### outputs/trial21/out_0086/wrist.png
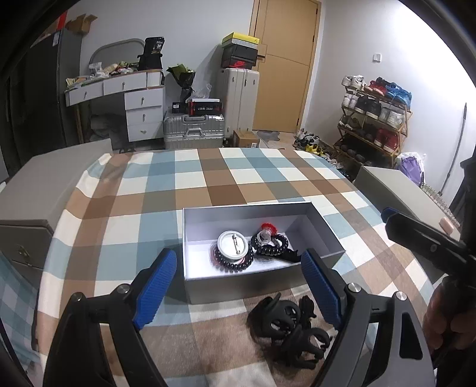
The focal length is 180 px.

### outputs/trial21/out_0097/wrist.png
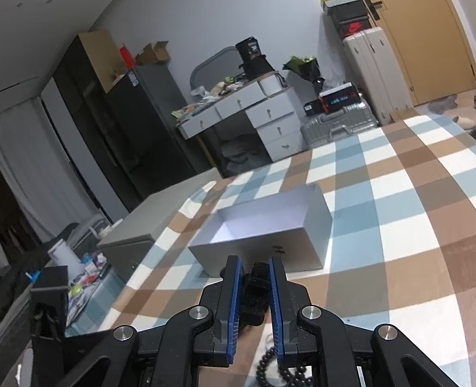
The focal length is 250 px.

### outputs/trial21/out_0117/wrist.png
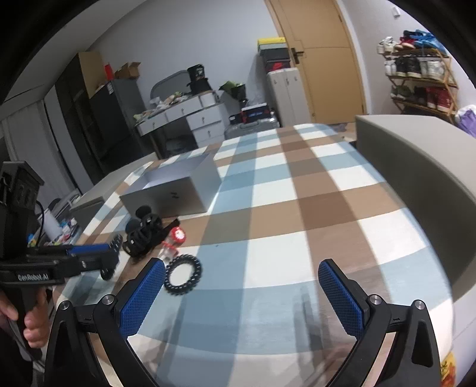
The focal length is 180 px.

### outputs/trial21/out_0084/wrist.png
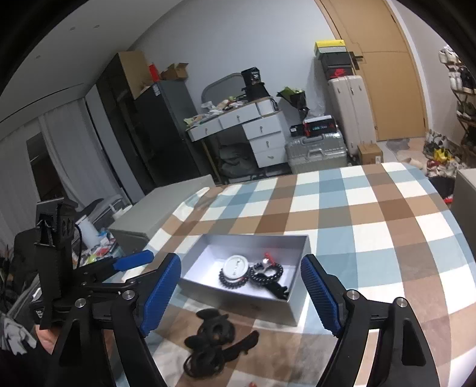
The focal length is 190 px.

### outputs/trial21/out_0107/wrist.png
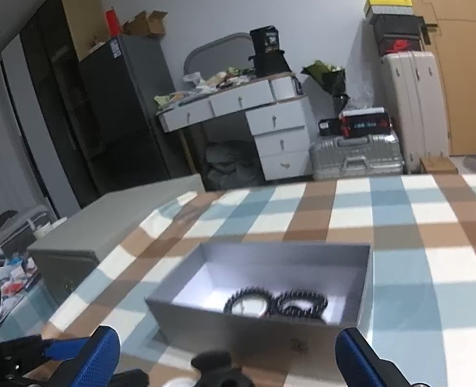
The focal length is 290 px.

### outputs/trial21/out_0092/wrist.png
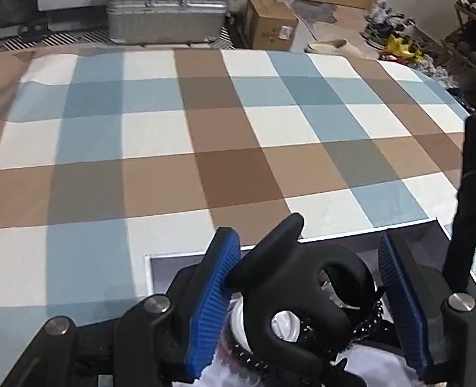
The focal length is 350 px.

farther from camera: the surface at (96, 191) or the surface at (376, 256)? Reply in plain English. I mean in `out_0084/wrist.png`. It would be the surface at (96, 191).
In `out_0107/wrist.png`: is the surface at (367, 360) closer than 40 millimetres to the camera No.
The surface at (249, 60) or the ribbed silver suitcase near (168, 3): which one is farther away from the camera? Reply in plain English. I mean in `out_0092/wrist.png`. The ribbed silver suitcase near (168, 3), I'd say.
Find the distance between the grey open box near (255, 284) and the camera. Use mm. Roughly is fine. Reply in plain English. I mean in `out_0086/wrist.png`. 175 millimetres.
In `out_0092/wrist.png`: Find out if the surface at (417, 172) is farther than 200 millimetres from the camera Yes.
